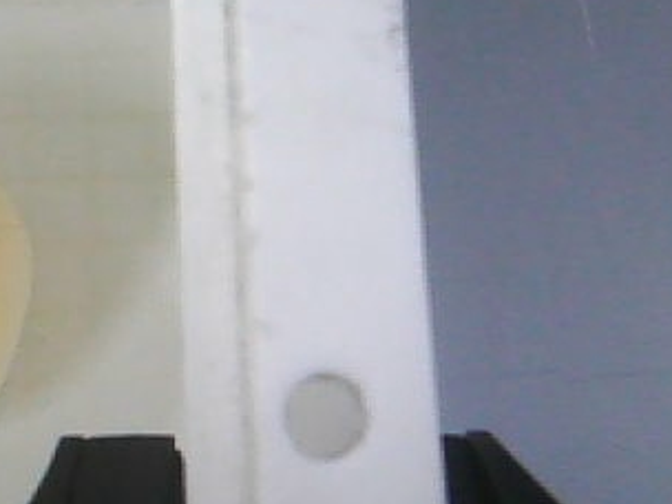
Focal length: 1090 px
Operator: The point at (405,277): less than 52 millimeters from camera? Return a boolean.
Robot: False
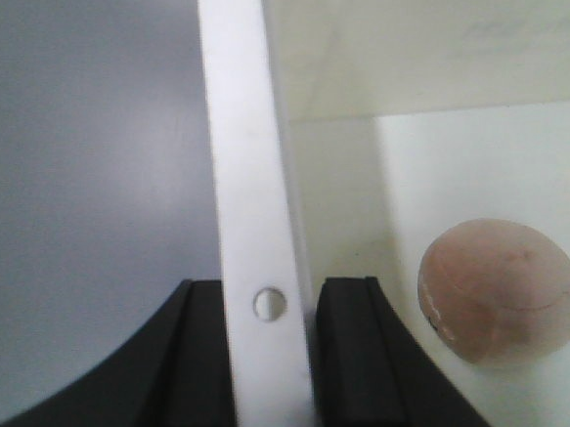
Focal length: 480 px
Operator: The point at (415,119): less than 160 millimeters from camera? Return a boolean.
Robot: False
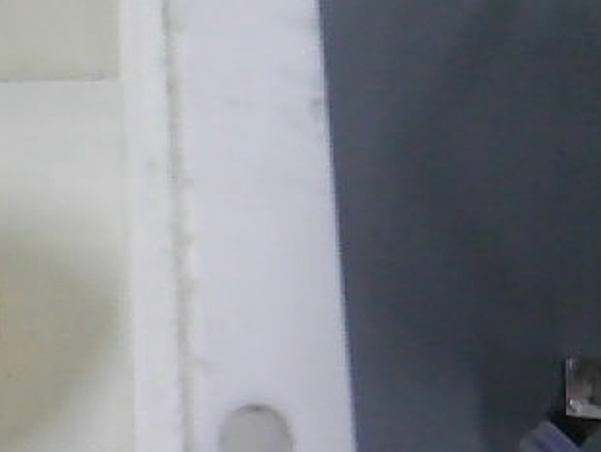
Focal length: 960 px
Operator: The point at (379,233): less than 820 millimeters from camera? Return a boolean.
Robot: False
